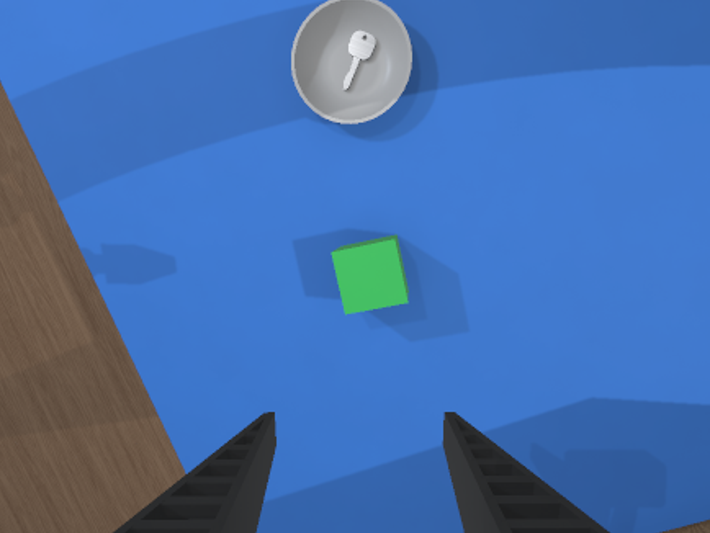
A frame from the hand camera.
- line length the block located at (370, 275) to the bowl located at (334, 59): 19.2 cm.
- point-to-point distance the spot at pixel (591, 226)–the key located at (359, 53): 24.9 cm.
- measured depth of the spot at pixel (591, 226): 39.0 cm.
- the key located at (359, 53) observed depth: 38.6 cm.
